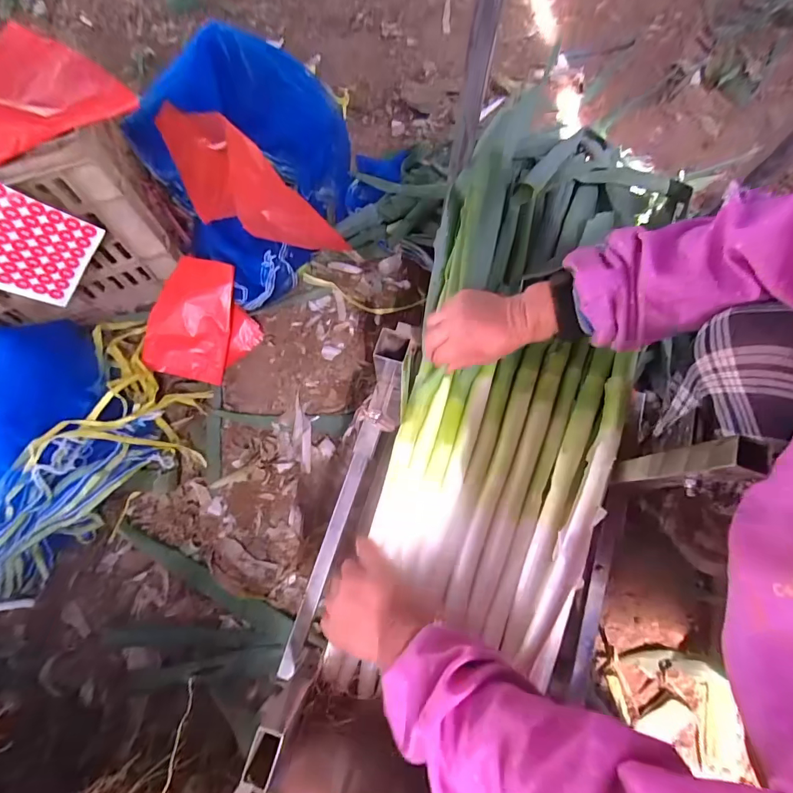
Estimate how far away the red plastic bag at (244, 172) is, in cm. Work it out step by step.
Opposite edges: (166, 102), (305, 250)
Real span: about 38.4 cm
Span in pixels = sqrt((305 - 166)^2 + (250 - 102)^2) = 203 px
Focal length: about 410 px
Depth = focal length * real span / span in pixels = 410 * 38.4 / 203 = 77.6 cm
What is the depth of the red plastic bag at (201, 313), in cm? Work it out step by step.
Opposite edges: (203, 259), (203, 382)
Real span: about 22.8 cm
Span in pixels = 382 - 259 = 123 px
Depth = focal length * real span / span in pixels = 410 * 22.8 / 123 = 76.0 cm
